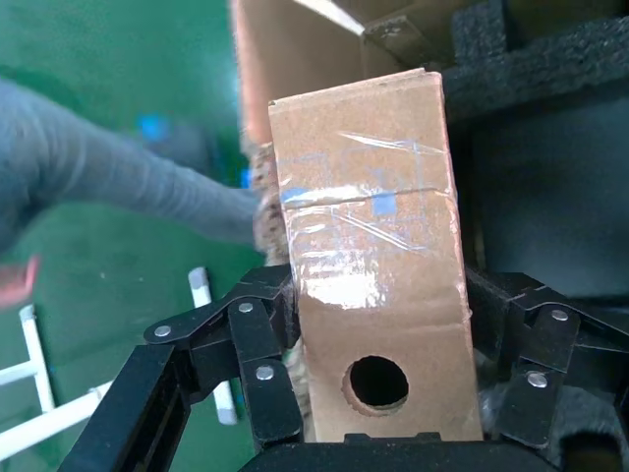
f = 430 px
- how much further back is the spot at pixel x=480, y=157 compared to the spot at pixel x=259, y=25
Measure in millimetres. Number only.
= 171
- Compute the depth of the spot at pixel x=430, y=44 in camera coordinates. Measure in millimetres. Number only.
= 509
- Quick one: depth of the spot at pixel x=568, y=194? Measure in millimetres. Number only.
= 500
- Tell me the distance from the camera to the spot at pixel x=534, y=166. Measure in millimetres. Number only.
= 515
